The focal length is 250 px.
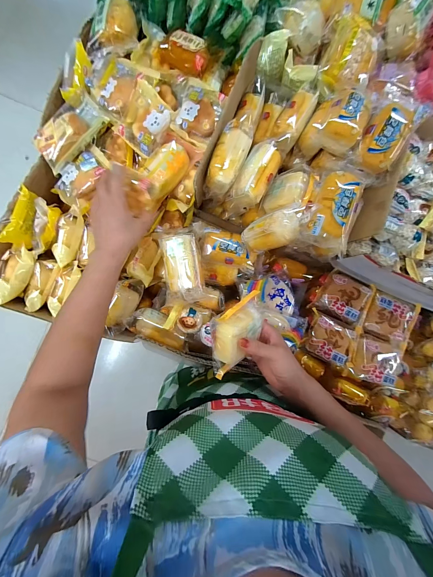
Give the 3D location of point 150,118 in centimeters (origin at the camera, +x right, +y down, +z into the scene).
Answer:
(-11.8, -30.1, 44.9)

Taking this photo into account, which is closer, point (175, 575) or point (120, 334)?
point (175, 575)

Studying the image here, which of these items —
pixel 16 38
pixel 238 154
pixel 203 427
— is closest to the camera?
pixel 203 427

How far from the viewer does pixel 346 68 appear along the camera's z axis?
42.8 centimetres

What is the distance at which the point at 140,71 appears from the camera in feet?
1.553

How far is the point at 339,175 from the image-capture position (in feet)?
1.300

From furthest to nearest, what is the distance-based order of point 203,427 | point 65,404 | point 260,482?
point 65,404
point 203,427
point 260,482

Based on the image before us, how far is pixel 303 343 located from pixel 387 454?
0.736ft

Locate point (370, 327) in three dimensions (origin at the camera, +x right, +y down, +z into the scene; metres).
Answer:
(0.310, 0.078, 0.510)

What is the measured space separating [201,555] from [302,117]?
1.958 feet

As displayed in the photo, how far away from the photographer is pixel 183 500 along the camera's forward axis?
7.58 inches

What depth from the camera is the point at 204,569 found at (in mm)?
170

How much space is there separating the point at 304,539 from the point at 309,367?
14.42 inches

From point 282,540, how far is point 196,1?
28.79 inches

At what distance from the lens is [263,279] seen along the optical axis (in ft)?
1.614

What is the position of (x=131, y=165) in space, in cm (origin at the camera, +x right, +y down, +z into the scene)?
(-16.7, -24.4, 50.0)

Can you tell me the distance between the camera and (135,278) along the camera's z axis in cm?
49.5

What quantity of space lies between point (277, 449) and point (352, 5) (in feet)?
2.273

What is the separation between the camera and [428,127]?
468 mm

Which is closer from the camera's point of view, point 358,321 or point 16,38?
point 358,321

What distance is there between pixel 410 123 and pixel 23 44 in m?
2.059

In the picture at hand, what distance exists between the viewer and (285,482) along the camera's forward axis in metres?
0.214
